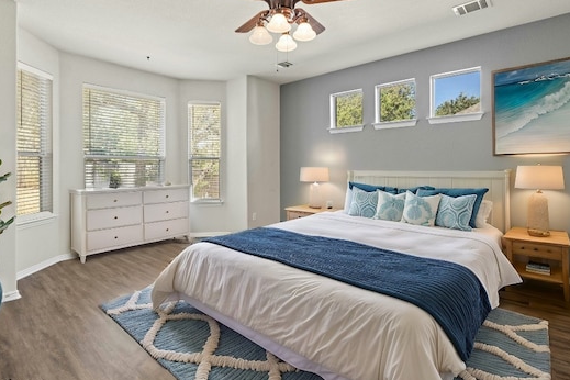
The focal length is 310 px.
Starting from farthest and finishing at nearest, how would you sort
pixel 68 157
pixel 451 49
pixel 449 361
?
pixel 68 157, pixel 451 49, pixel 449 361

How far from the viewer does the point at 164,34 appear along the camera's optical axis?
3460 millimetres

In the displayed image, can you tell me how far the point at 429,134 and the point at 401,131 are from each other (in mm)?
384

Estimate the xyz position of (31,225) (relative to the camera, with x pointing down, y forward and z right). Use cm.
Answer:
(41, 372, -294)

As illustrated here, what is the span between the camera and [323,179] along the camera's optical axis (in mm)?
4644

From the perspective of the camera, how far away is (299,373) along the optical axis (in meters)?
1.92

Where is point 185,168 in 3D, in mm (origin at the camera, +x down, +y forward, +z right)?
(-383, 5434, -1735)

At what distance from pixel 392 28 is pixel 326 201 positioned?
8.70ft

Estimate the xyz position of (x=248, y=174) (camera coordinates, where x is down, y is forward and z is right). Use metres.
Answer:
(-0.28, 5.19, -0.60)

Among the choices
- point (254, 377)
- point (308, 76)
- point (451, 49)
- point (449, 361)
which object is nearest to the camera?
point (449, 361)

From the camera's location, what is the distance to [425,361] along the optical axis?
1369 millimetres

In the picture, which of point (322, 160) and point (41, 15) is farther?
point (322, 160)

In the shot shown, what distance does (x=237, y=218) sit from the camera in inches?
211

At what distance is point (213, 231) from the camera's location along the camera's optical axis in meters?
5.52

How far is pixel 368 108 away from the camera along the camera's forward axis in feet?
14.5

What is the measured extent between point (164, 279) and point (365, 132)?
327 centimetres

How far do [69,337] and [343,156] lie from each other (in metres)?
3.79

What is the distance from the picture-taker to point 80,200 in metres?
4.09

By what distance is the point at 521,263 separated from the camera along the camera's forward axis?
10.4 ft

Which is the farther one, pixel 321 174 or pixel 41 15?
pixel 321 174

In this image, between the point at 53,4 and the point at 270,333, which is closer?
the point at 270,333

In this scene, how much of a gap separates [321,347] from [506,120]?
3165 millimetres

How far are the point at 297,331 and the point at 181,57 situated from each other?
12.7 ft
